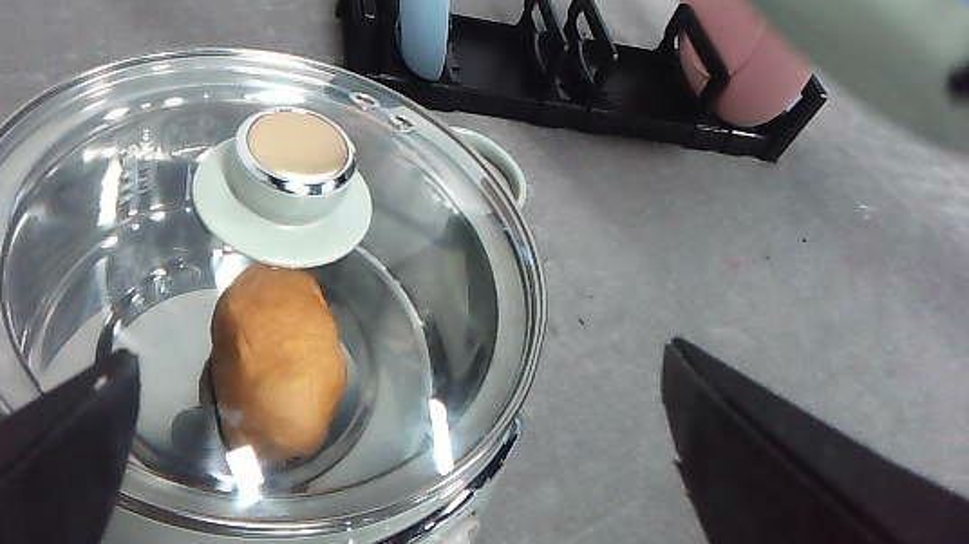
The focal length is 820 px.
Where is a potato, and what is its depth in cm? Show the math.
Pixel: (275, 358)
Edge pixels: (210, 364), (344, 364)
Span in pixels = 344 - 210 = 134 px
True span ~ 6.2 cm
Distance = focal length * true span / span in pixels = 820 * 6.2 / 134 = 37.9 cm
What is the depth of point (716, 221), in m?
0.677
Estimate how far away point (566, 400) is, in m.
0.506
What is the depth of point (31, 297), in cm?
35.2
